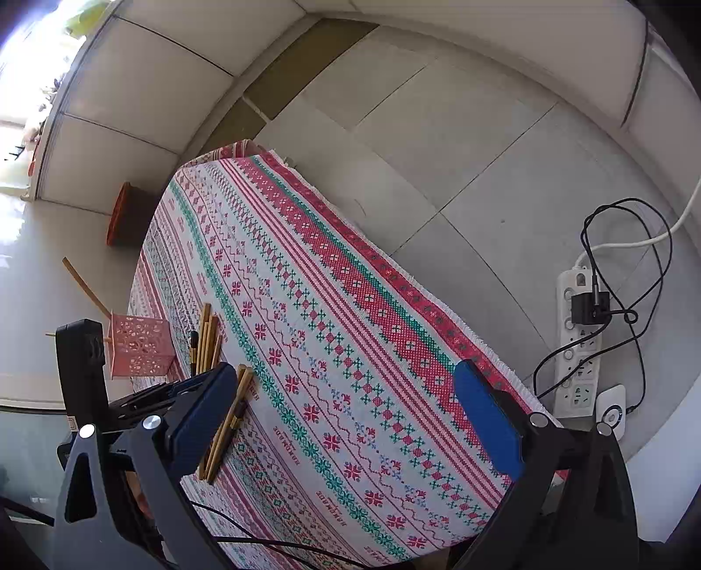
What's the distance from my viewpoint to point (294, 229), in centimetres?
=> Roughly 23.0 cm
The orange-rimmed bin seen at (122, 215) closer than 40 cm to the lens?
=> No
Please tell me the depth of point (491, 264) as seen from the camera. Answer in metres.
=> Roughly 0.376 m
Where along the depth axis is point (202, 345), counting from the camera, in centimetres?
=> Roughly 28.1 cm
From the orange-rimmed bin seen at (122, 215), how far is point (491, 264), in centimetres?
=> Roughly 111.0 cm
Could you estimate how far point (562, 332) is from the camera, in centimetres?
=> Roughly 28.6 cm
